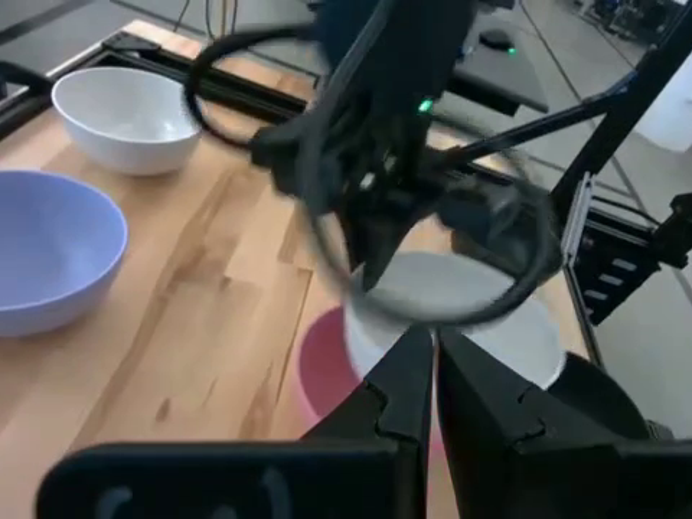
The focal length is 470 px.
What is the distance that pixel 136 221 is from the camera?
514 mm

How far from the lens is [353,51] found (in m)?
0.191

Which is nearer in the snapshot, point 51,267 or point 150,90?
point 51,267

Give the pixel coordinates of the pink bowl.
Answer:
(317, 366)

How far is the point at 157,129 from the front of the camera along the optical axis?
633 mm

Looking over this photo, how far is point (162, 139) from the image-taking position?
2.050 feet

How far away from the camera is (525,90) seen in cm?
103.3

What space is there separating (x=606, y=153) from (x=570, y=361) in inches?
15.11

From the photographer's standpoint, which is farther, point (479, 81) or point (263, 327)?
point (479, 81)

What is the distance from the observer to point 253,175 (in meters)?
0.626

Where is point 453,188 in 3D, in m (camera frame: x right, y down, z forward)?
(0.060, -0.040, 0.255)

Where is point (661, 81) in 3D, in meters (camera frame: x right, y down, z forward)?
(0.429, -0.244, 0.596)

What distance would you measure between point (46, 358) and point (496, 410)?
41.6 cm

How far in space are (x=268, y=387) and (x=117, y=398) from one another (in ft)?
0.385

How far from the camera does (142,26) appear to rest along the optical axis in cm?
81.9

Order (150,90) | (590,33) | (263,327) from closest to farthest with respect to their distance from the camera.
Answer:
1. (263,327)
2. (150,90)
3. (590,33)

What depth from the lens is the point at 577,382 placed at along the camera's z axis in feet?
1.487

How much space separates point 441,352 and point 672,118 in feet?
15.418
